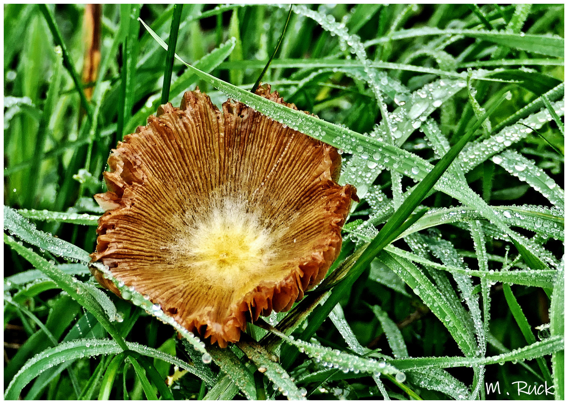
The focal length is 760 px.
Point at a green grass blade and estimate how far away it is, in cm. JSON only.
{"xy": [495, 359], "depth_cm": 14.3}
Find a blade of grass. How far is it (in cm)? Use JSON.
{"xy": [387, 235], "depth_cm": 14.5}
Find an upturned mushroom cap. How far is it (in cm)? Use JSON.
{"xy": [220, 213], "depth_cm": 15.7}
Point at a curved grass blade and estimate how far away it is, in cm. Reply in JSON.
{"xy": [489, 36], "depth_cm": 18.4}
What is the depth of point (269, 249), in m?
0.15
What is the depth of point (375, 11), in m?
0.21
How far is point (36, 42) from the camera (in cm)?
21.8
